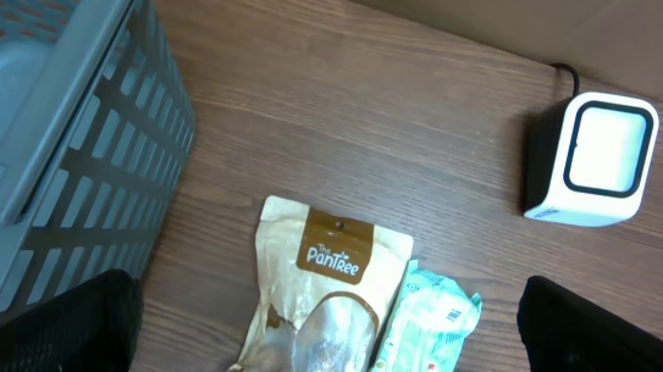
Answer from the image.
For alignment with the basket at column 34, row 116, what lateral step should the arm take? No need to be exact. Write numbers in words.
Left by ninety-seven millimetres.

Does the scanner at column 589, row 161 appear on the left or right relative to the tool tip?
Right.

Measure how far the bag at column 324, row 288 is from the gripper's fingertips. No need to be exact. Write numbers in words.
Two hundred eighty millimetres.

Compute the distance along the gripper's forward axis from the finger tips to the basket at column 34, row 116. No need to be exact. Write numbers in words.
Fifty-three millimetres.

